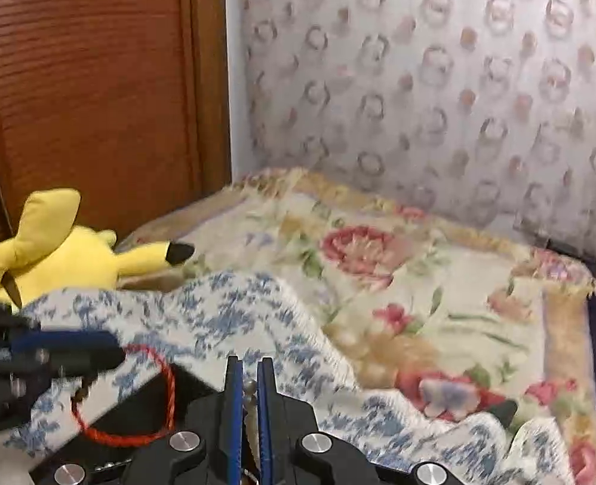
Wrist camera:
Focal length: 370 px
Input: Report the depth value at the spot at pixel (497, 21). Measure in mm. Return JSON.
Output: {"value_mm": 1359}
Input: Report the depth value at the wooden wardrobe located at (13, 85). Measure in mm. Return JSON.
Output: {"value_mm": 601}
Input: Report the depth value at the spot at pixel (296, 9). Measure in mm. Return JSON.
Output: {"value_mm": 1767}
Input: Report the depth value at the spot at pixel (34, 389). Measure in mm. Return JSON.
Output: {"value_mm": 113}
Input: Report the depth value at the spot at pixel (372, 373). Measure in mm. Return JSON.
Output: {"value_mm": 619}
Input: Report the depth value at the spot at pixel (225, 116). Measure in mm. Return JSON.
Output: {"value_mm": 2108}
